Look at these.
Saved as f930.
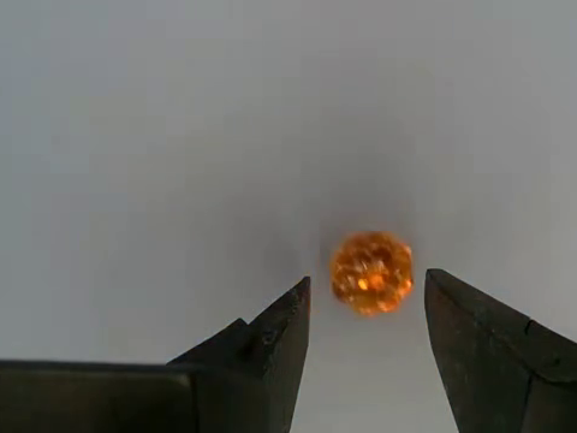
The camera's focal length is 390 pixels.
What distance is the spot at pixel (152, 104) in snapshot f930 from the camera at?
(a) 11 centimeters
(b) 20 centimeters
a
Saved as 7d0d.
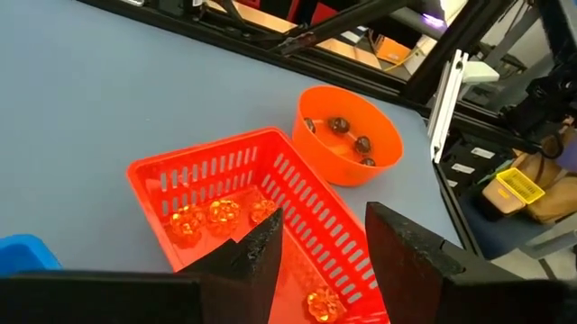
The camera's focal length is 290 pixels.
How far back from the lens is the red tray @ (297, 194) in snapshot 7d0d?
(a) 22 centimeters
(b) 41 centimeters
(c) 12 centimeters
a
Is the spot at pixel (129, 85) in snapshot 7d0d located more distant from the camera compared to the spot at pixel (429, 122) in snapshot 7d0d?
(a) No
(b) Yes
a
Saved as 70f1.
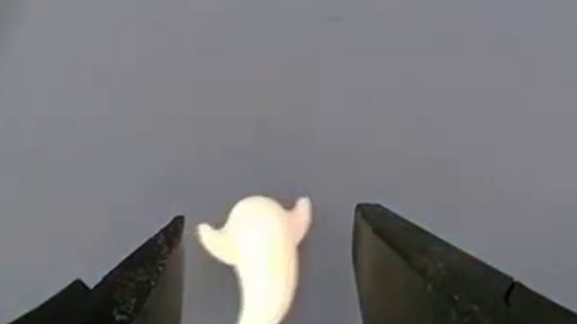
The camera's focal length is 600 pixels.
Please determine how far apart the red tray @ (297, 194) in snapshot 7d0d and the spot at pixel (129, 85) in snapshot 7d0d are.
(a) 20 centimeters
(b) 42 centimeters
a
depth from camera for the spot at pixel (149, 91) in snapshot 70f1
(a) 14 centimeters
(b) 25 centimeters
a
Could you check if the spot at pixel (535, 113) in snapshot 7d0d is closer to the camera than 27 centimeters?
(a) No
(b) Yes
a
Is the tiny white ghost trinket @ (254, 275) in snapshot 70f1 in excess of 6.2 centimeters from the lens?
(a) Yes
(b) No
a
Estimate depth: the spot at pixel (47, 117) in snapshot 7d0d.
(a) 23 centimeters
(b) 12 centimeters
a
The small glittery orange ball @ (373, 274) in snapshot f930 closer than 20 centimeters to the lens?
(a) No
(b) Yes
b
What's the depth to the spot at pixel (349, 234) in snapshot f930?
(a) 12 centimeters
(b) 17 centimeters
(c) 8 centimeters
a
